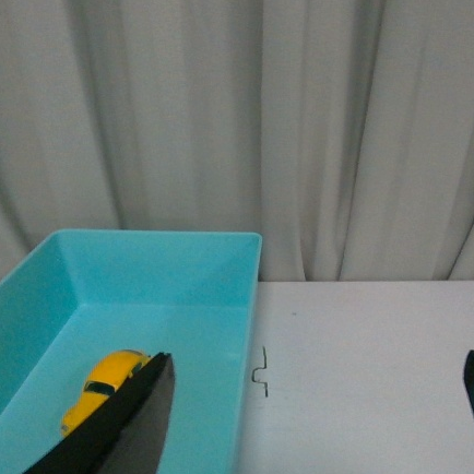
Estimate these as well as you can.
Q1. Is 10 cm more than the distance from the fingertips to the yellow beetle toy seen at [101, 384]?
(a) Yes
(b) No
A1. (b)

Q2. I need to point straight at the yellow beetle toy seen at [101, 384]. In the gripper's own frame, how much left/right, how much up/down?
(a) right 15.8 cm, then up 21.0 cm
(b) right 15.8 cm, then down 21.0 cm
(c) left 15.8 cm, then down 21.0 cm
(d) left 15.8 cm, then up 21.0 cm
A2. (c)

